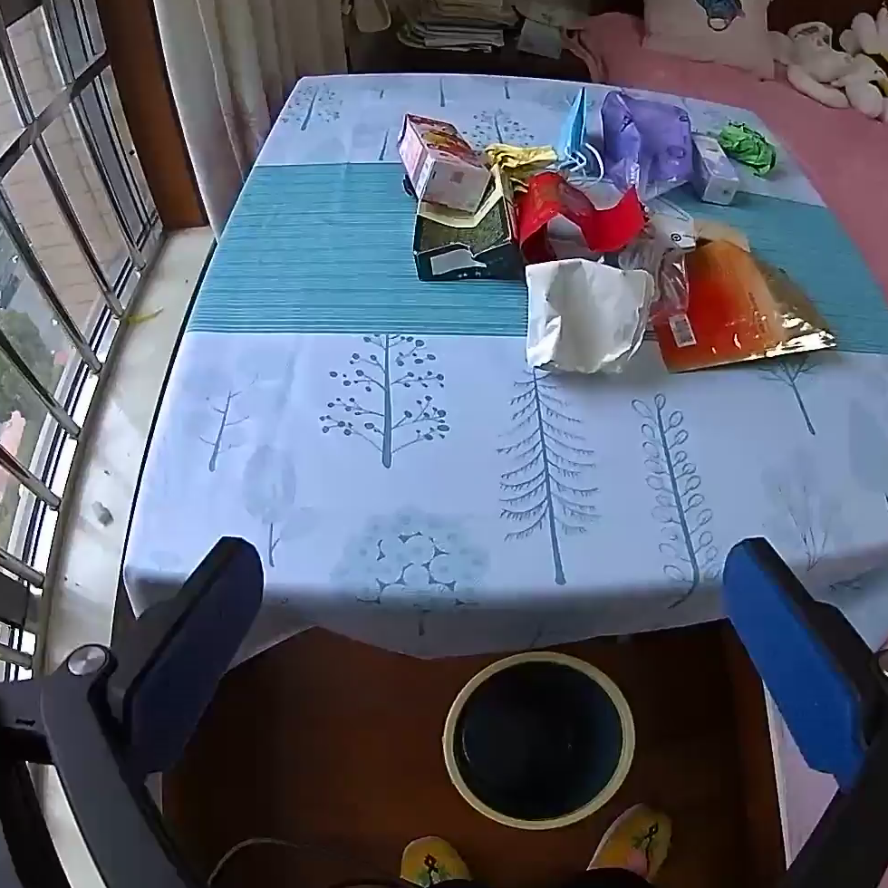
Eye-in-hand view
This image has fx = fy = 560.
### Could you tell me the width of the pale wrapper at (586, 307) (centimeters)? Reply in plain English.
Best guess: 7.9 cm.

### How far off is the pale wrapper at (586, 307) from whoever took this picture (centimeters)? Reply in plain English.
Around 35.8 cm.

